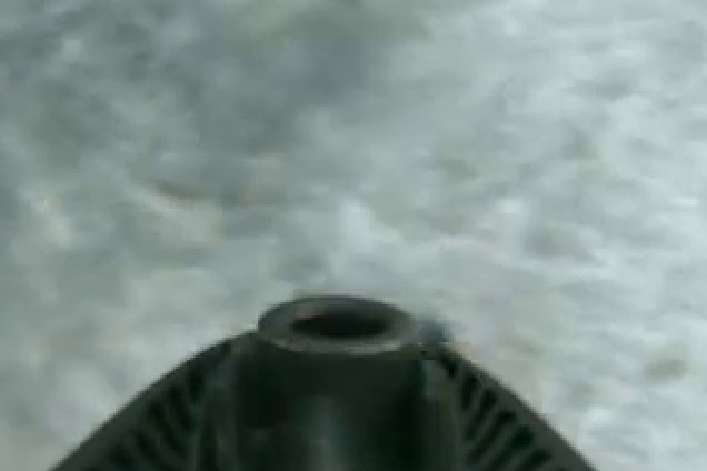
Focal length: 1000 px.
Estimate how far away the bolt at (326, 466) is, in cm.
11.8
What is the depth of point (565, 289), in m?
0.18
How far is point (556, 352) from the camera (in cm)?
17.8
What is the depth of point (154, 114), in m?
0.18
